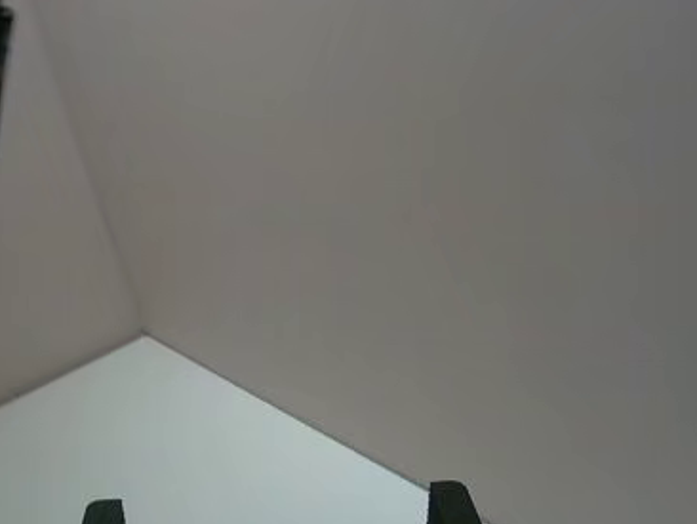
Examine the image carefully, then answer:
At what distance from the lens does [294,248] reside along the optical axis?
59.5 cm

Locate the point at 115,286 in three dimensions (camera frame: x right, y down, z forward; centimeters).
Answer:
(-32.3, 3.4, 100.8)

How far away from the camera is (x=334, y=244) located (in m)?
0.546

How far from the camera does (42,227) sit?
0.926 metres

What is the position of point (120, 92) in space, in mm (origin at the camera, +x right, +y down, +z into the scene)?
(-226, -168, 730)

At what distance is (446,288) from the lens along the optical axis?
0.469 metres

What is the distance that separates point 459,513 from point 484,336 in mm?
313

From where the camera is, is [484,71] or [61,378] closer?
[484,71]

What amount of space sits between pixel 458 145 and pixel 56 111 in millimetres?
642

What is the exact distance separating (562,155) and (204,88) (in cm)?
32.9

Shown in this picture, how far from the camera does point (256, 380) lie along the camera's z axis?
776mm

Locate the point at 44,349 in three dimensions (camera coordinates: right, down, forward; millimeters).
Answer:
(-406, 117, 960)

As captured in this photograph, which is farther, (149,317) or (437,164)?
(149,317)

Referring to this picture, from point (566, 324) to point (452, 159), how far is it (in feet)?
0.348

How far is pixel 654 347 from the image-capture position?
369mm

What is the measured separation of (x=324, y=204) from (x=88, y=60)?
37.2 cm

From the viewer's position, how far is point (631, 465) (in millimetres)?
416

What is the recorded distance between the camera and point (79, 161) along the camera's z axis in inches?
36.44

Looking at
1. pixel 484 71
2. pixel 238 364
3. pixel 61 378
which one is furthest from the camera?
pixel 61 378

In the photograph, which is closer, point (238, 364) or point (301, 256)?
point (301, 256)

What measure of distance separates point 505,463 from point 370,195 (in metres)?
0.199

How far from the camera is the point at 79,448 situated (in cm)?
79.2

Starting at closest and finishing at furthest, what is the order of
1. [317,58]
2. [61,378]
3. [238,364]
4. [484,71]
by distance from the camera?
1. [484,71]
2. [317,58]
3. [238,364]
4. [61,378]
